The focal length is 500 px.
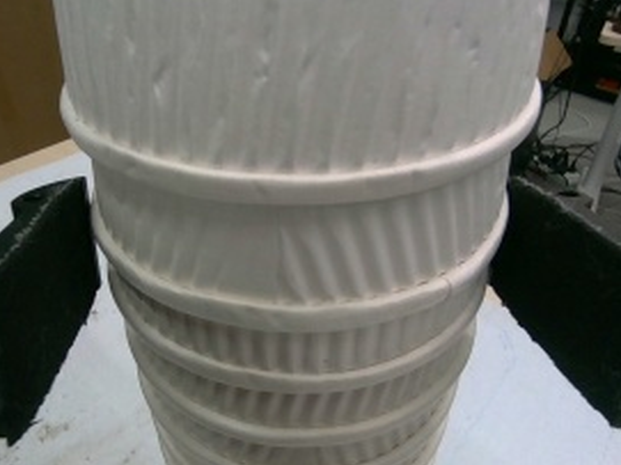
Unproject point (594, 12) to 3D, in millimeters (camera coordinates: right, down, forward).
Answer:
(1344, -1051, 2525)

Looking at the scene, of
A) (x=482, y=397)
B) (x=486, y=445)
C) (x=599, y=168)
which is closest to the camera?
(x=486, y=445)

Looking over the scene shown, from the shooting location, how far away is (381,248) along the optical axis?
0.060 metres

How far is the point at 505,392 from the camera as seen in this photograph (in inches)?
15.07

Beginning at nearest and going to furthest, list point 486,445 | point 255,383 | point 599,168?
point 255,383 < point 486,445 < point 599,168

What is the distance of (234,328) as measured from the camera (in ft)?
0.217

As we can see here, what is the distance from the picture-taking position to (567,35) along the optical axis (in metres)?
2.680

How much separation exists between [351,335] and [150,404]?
0.052 metres

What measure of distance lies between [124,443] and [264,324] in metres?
0.322

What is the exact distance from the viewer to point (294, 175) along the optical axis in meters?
0.052

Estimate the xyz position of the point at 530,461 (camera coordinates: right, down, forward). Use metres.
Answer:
(0.141, 0.149, 0.340)

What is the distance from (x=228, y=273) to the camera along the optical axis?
60mm

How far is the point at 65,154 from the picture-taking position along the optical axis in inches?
26.52

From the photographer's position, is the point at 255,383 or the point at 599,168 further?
the point at 599,168

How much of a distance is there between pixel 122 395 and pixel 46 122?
6.270 ft

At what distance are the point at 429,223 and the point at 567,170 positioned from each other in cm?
209.7

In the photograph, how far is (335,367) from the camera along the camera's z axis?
6.9 centimetres

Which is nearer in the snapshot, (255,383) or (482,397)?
(255,383)

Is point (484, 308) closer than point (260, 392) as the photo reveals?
No

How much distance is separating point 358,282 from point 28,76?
7.037 feet

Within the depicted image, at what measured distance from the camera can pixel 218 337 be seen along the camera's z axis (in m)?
0.068

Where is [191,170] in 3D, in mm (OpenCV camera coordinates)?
(-13, -7, 53)

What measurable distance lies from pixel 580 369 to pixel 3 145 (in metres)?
2.181
